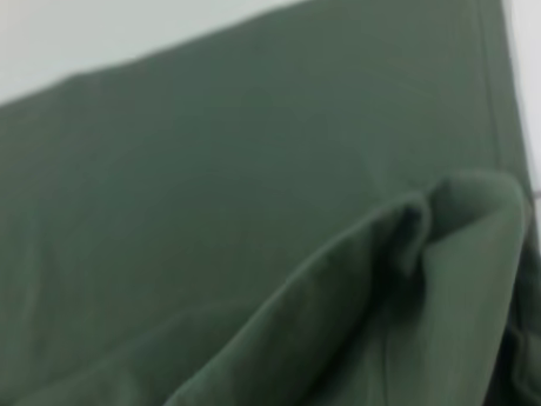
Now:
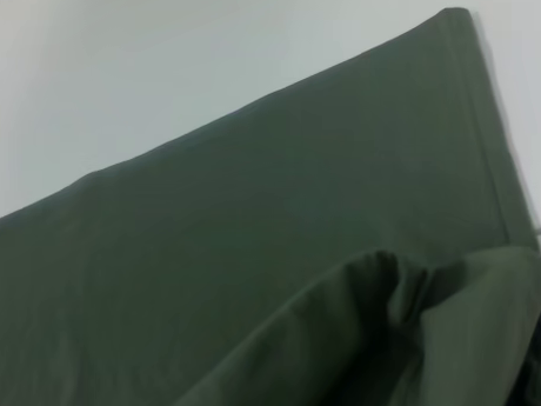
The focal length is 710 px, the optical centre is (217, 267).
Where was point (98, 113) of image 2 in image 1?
[81, 35]
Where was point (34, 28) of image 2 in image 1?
out of view
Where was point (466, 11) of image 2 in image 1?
out of view
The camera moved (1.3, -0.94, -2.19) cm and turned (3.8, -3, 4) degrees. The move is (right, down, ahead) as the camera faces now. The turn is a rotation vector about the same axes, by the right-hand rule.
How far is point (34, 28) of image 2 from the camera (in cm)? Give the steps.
Match in image 1: out of view, so can't triangulate
Estimated depth ≈ 84.1 cm
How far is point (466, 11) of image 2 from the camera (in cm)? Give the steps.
Match in image 1: out of view, so can't triangulate
Estimated depth ≈ 44.8 cm
